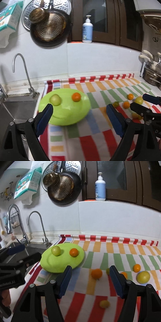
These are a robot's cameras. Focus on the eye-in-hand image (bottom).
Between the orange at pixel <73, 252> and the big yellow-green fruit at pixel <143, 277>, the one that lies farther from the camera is the orange.
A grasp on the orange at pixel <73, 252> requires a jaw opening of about 42 millimetres.
